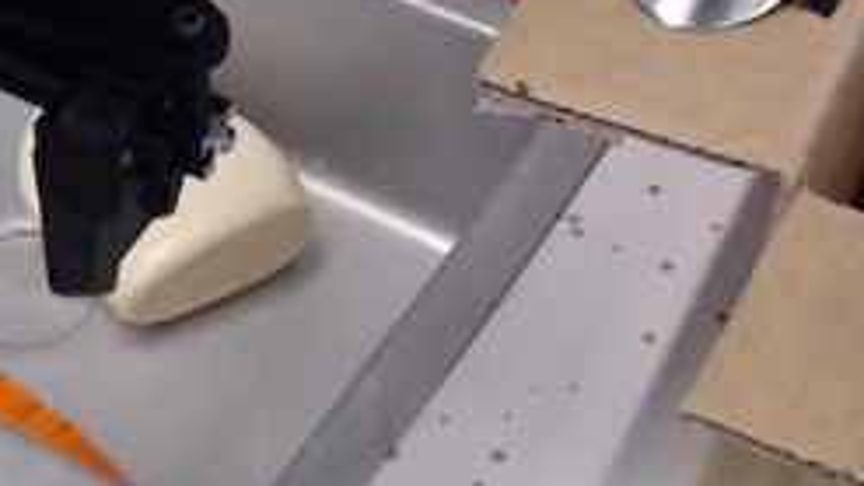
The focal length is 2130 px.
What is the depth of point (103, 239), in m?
0.34
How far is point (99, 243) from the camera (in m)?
0.34
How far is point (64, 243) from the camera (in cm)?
35.1
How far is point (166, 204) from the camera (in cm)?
37.0
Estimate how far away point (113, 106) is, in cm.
32.5
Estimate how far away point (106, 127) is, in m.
0.32
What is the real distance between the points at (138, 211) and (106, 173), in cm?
3.8
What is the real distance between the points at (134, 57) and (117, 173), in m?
0.02
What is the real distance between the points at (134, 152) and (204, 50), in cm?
2.7
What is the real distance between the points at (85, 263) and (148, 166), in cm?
2.4
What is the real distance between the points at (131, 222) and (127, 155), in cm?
3.7
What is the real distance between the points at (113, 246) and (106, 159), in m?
0.03
